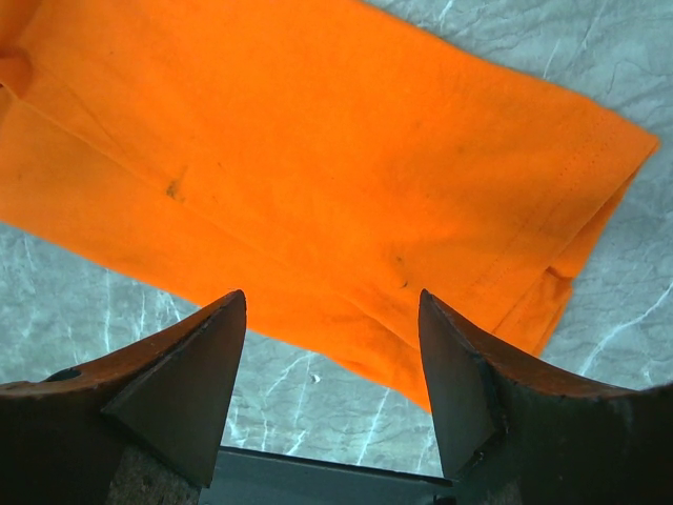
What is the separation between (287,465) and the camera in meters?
0.306

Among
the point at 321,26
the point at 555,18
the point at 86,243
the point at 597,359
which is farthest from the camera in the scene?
the point at 86,243

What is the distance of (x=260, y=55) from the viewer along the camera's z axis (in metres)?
0.197

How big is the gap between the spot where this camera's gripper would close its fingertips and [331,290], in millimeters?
80

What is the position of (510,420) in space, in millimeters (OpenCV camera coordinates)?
(26, 27, 65)

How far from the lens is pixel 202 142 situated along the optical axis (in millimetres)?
222

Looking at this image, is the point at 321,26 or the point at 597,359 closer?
the point at 321,26

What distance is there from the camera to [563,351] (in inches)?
8.39

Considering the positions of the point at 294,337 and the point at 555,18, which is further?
the point at 294,337

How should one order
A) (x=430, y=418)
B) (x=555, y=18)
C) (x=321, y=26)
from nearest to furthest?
(x=555, y=18), (x=321, y=26), (x=430, y=418)

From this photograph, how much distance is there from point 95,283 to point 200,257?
0.104 metres

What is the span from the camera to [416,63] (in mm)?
180

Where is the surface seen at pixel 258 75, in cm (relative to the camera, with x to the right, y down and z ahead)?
(-4.2, -8.5, 20.1)

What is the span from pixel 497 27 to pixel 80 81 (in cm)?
22.1

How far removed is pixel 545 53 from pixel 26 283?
37.6 cm

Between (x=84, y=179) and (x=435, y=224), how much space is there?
0.217 meters

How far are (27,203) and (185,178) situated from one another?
135 mm

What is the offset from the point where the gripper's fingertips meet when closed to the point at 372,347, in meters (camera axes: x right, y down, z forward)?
(0.021, 0.035, 0.077)

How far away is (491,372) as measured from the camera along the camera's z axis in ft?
0.255

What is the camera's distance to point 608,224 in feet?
0.606

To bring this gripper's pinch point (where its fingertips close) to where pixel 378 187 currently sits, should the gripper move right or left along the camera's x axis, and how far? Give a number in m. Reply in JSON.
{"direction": "right", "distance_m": 0.022}

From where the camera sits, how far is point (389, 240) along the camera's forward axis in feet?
0.693

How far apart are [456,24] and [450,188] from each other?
7.0cm

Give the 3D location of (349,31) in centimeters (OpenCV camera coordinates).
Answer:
(0.2, -9.8, 18.3)

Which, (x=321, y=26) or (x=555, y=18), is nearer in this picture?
(x=555, y=18)

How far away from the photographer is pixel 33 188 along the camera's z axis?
0.272 m

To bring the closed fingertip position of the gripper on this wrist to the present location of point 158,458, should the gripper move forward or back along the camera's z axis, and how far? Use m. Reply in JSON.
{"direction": "back", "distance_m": 0.068}
